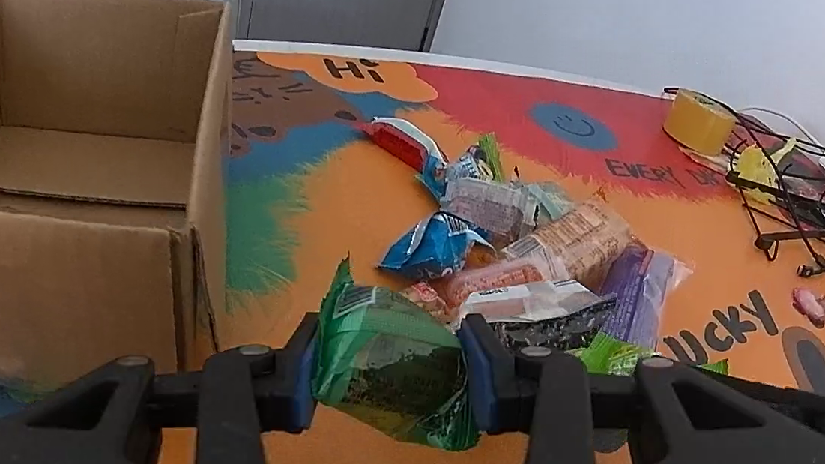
**To reach the cardboard box at <13, 172>, does the dark green packet need to go left or right, judging by the image?**
left

**in terms of distance from the camera, is the blue bag at <433, 243> farther or closer than the dark green packet?**
farther

**in terms of distance from the camera, is the dark green packet farther or closer than the cardboard box at <13, 172>?**
closer

